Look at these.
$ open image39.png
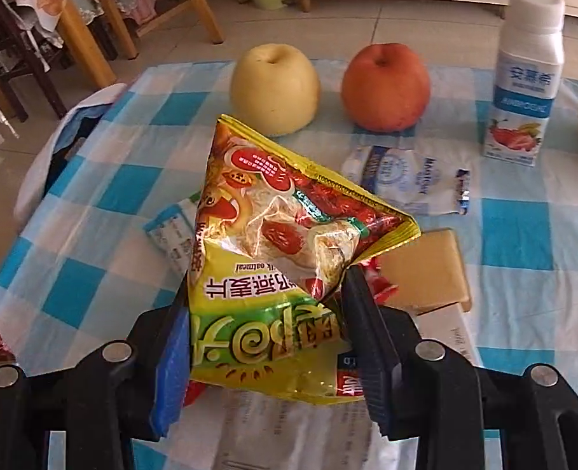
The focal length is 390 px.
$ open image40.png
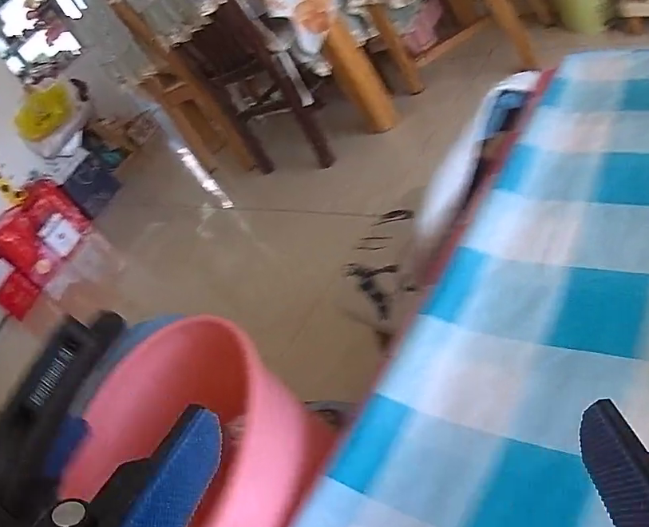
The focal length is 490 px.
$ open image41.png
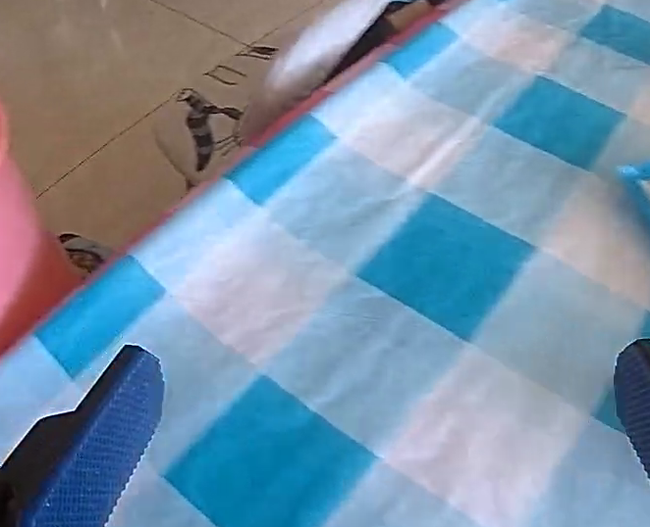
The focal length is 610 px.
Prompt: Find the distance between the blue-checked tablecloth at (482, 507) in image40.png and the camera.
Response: Around 20.8 centimetres.

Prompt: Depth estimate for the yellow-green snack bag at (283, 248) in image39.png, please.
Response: Depth: 11.0 centimetres.

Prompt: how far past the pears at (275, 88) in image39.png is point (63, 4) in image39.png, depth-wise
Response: Just about 73.1 centimetres.

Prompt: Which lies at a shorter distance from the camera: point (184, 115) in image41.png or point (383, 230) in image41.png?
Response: Point (383, 230) in image41.png is closer to the camera.

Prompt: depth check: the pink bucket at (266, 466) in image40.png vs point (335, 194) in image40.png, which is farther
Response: Point (335, 194) in image40.png, I'd say.

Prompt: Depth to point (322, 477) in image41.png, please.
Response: 20.5 centimetres from the camera.

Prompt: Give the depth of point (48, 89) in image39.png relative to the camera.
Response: Somewhere near 120.8 centimetres.

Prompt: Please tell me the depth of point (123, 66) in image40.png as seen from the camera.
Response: Roughly 165.0 centimetres.

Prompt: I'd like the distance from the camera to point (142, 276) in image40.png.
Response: 186.3 centimetres or so.

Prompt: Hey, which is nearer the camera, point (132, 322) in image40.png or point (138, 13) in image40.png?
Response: Point (138, 13) in image40.png is the nearer one.

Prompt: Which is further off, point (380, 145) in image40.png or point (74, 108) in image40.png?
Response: Point (74, 108) in image40.png is farther.

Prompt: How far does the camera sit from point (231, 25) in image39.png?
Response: That's 139.8 centimetres.

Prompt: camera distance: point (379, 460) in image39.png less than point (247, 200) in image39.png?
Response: nope

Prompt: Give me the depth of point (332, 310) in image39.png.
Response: 10.8 centimetres from the camera.

